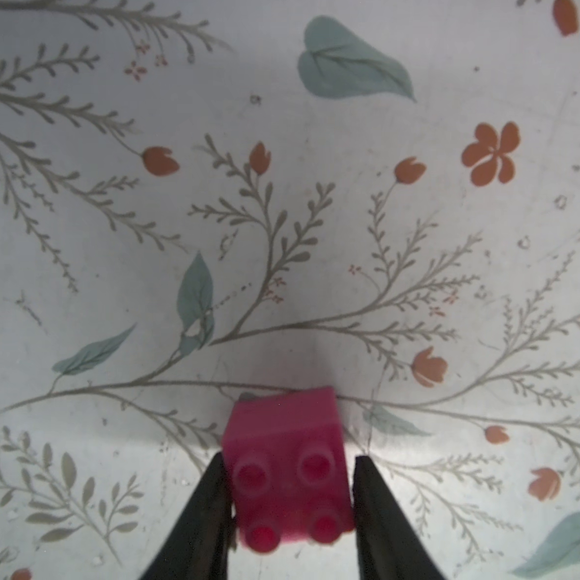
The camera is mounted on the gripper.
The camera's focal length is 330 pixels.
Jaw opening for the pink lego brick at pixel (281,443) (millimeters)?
Around 29 millimeters across.
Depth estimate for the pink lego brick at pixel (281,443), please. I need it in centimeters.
Approximately 8.4 centimeters.
